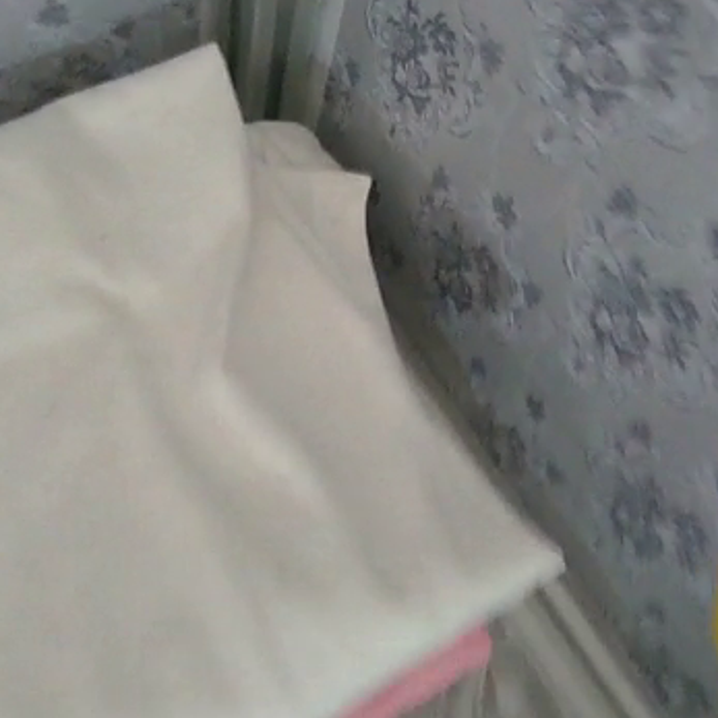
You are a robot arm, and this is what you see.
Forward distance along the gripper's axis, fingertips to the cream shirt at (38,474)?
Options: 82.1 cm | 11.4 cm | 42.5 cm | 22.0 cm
11.4 cm
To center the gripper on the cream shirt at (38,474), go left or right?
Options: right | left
left
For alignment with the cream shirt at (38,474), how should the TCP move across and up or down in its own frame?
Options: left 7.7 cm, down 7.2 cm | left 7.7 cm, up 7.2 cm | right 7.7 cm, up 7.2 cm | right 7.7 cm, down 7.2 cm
left 7.7 cm, down 7.2 cm
